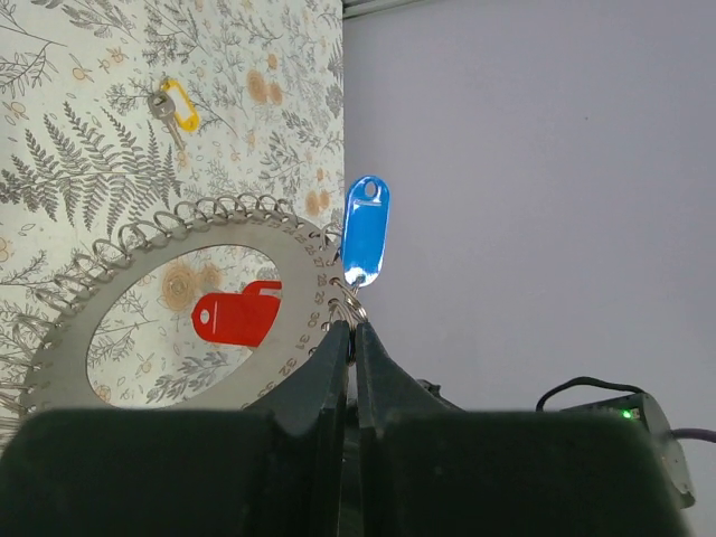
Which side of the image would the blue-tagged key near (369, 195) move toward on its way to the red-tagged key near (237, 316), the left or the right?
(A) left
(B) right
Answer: A
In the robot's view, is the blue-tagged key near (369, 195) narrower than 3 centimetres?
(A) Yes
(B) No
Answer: A
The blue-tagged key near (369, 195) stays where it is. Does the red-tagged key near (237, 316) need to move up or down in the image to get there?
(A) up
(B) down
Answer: A
